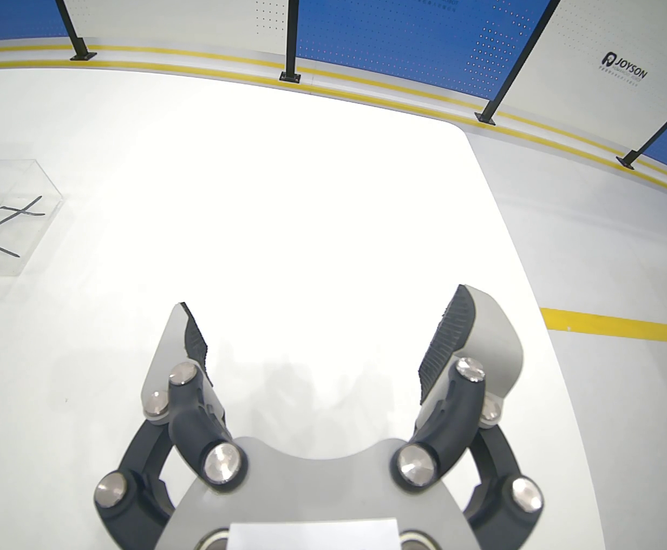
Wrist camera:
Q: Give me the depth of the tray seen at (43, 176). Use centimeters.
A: Approximately 24.3 centimeters.
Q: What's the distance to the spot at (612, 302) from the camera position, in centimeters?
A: Roughly 119.6 centimeters from the viewpoint.
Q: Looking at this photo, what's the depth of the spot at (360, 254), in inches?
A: Close to 10.1 inches.
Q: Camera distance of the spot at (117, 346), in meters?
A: Estimated at 0.177 meters.
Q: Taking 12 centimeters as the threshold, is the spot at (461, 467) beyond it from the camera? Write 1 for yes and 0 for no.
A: 1
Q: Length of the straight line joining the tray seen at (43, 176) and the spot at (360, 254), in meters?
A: The distance is about 0.326 meters.
